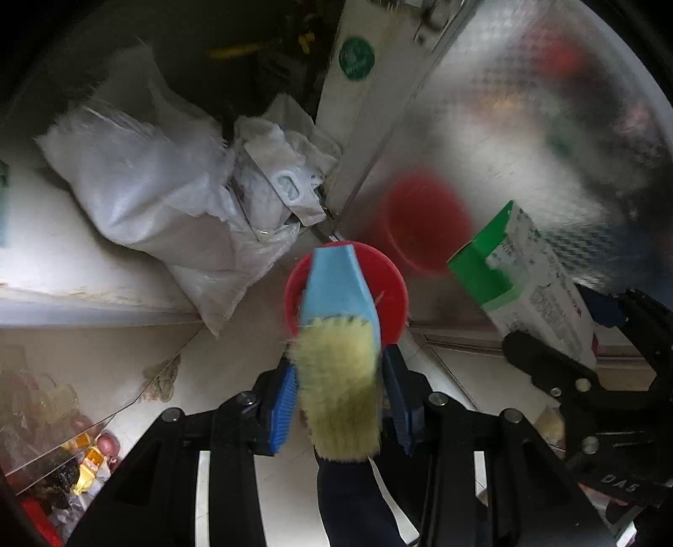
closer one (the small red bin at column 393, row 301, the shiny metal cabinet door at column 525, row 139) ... the shiny metal cabinet door
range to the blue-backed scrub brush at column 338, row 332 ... 0.102 m
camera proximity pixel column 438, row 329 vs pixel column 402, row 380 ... pixel column 402, row 380
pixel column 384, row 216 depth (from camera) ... 0.388 m
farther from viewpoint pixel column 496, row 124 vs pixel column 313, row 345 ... pixel column 496, row 124
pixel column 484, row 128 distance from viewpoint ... 0.152 m
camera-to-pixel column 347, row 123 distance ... 0.276 m
